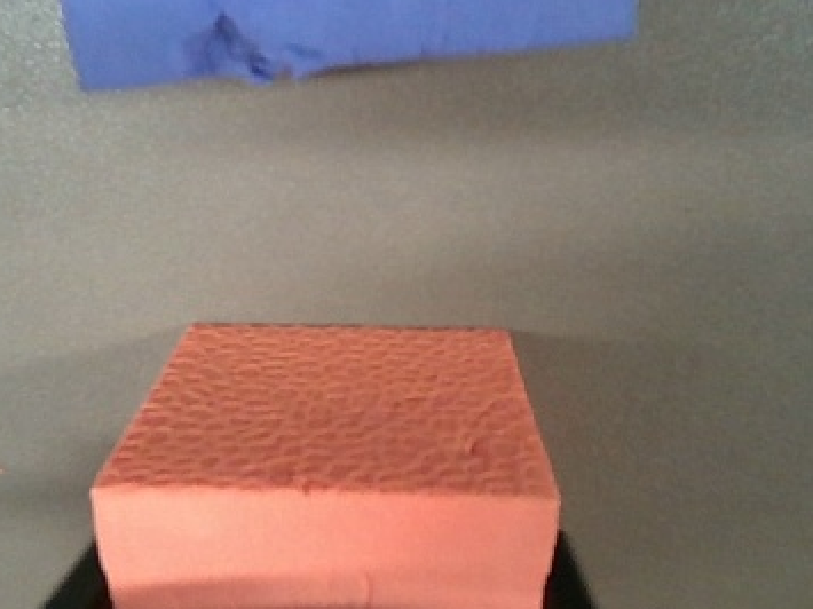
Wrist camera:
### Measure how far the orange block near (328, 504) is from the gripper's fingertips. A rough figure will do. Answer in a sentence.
The orange block near (328, 504) sits 2 inches from the gripper's fingertips.

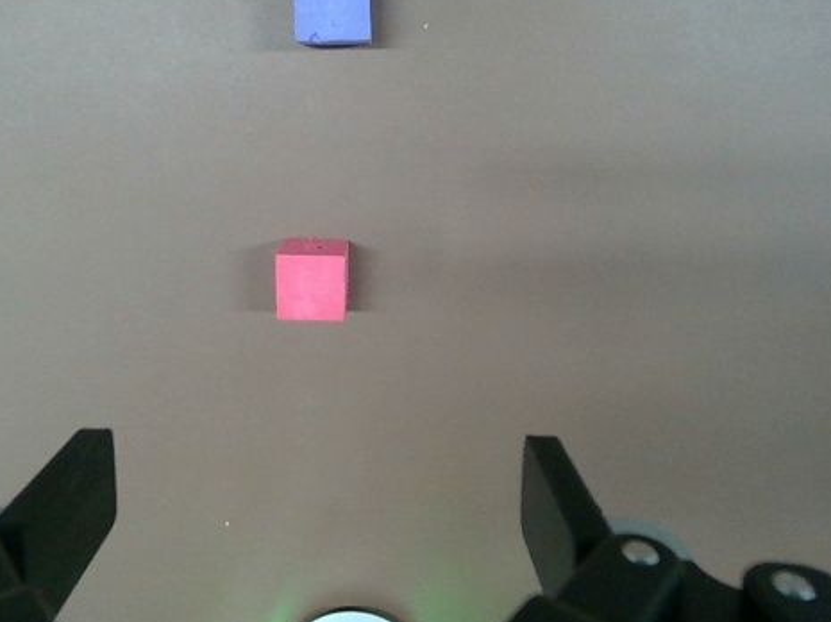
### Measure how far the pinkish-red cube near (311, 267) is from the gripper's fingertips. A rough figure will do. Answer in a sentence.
The pinkish-red cube near (311, 267) sits 17 inches from the gripper's fingertips.

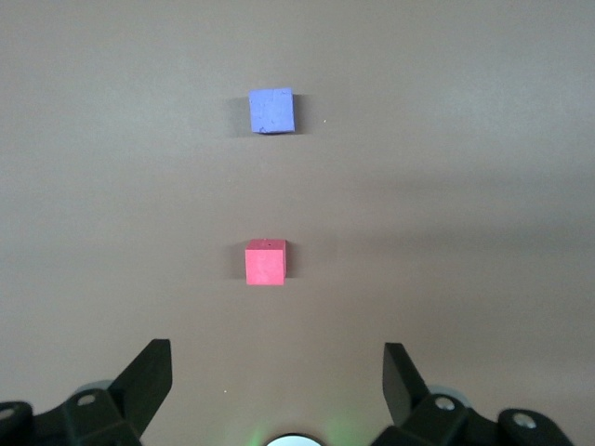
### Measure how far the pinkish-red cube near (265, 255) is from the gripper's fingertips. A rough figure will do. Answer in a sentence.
The pinkish-red cube near (265, 255) sits 16 inches from the gripper's fingertips.

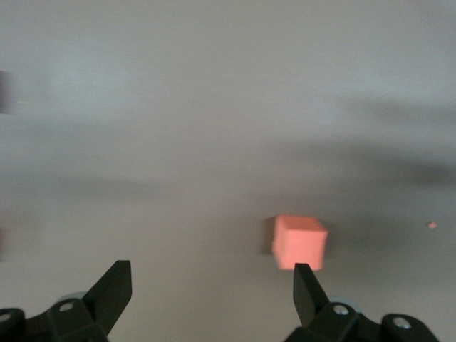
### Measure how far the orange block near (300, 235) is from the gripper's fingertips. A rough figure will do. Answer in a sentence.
The orange block near (300, 235) sits 11 inches from the gripper's fingertips.

